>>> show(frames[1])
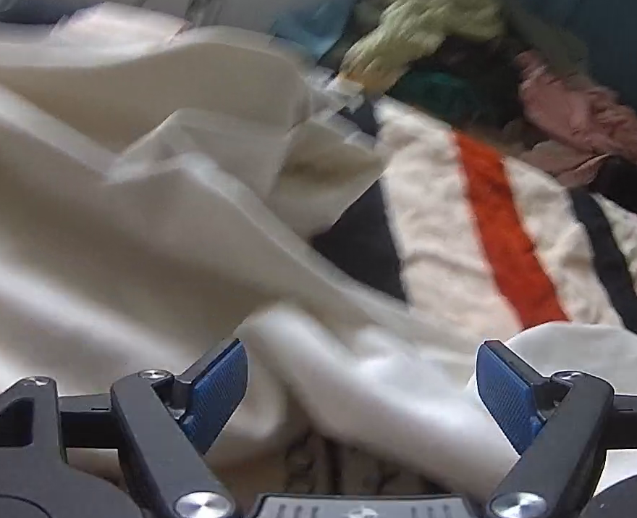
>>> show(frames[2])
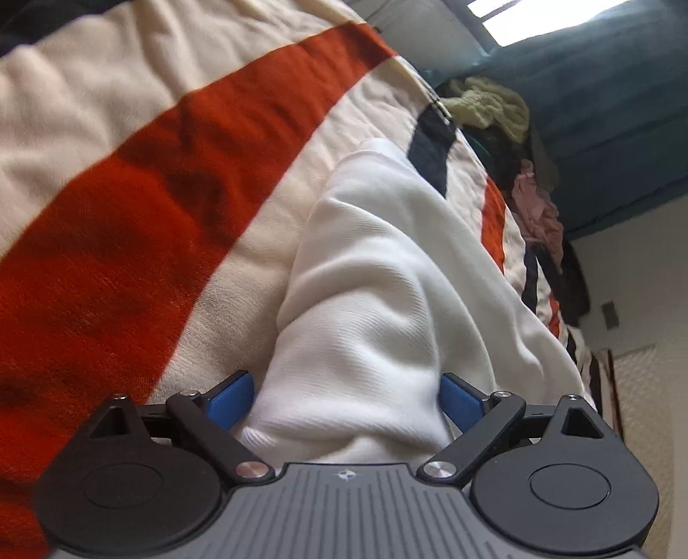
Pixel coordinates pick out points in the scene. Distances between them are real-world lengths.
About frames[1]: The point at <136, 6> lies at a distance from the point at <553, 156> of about 1.37 meters.
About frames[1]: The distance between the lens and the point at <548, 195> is 0.78 meters.
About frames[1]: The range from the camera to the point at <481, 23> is 1.44 meters.
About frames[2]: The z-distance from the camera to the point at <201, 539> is 0.04 meters.
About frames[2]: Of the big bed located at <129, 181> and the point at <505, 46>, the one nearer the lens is the big bed located at <129, 181>.
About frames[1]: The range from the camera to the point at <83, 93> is 0.38 meters.
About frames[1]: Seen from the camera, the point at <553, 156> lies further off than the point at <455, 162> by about 0.65 meters.
